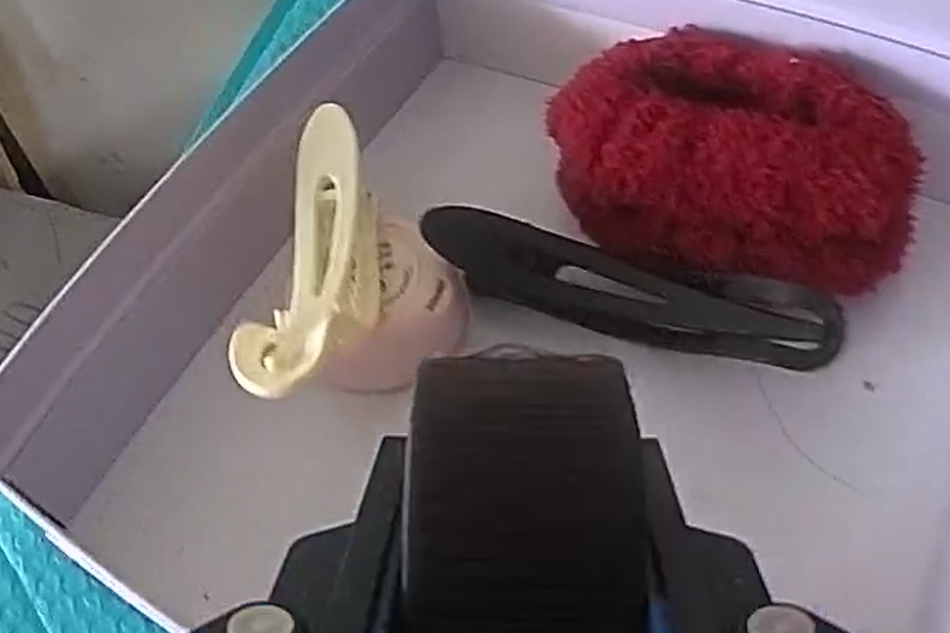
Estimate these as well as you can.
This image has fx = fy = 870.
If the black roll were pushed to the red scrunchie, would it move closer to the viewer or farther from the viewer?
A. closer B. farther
B.
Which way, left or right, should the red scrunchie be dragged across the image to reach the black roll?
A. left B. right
A.
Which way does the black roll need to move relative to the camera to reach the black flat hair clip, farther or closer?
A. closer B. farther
B.
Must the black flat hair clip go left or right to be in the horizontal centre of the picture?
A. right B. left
B.
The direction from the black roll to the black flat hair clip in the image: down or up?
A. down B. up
B.
